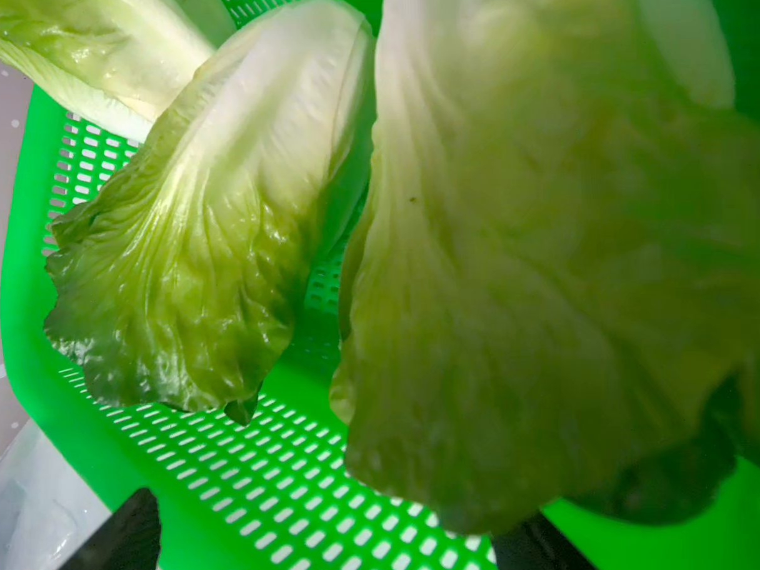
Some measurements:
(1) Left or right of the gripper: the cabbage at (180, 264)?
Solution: I'm going with left.
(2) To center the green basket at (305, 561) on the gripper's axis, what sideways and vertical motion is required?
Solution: Shift 0.6 centimeters left and 4.9 centimeters down.
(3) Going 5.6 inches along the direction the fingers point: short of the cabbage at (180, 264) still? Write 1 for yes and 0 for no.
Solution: 0
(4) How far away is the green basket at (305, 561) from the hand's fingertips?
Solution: 5.2 centimeters from the fingertips.
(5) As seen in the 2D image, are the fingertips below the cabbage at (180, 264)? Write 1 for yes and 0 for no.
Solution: 1.
